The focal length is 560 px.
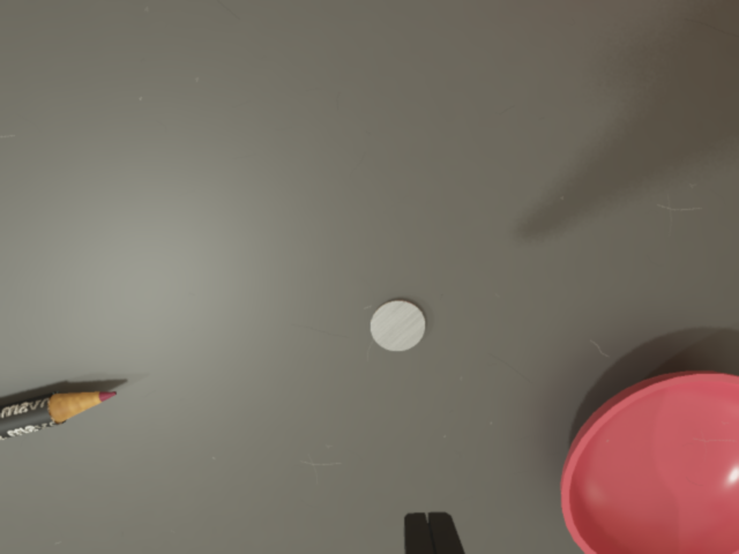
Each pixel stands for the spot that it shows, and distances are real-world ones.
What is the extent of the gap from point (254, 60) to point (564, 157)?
0.367 feet

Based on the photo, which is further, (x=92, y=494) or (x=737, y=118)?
(x=92, y=494)

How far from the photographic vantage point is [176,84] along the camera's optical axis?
187 mm

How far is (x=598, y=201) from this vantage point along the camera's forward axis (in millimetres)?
206

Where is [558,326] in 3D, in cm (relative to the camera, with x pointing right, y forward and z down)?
(7.4, 22.1, 1.9)

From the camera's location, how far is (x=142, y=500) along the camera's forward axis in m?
0.239

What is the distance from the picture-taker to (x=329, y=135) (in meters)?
0.194

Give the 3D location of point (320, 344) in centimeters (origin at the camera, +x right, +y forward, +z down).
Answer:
(-1.9, 22.0, 2.6)

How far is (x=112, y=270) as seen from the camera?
0.678 feet

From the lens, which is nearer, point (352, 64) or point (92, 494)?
point (352, 64)

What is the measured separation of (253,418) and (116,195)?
0.101 meters

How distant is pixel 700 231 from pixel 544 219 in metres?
0.060

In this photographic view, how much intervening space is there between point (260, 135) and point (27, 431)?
0.469 feet

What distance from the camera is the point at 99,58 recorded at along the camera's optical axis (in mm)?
184

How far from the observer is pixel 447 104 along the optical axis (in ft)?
0.632

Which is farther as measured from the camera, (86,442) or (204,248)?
(86,442)

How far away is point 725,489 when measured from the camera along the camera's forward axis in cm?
23.9

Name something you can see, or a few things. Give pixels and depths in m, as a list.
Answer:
- bowl (658, 469): 0.240 m
- coin (397, 324): 0.216 m
